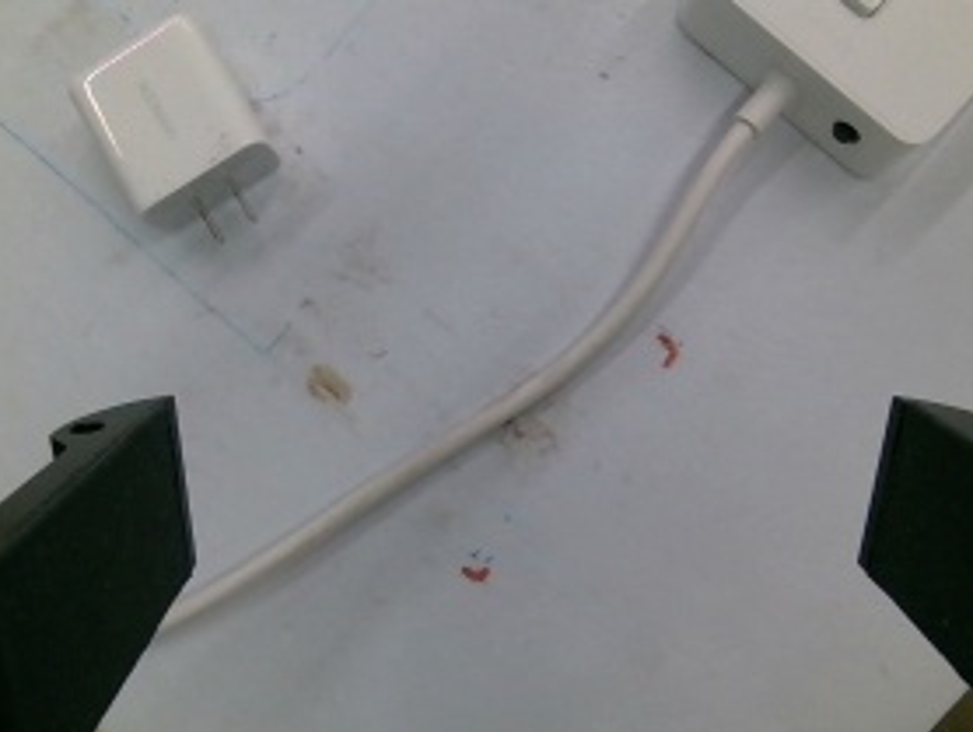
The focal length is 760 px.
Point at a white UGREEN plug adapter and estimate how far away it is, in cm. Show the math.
Position in the image: (162, 103)
Opposite edges: (129, 46), (218, 201)
Size in pixels = √((218 - 129)² + (201 - 46)²) = 179 px
Real size ≈ 5.4 cm
Depth = focal length · real size / size in pixels = 760 · 5.4 / 179 = 22.9 cm
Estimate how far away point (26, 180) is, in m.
0.262
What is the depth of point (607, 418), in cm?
24.7
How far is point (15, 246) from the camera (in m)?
0.261
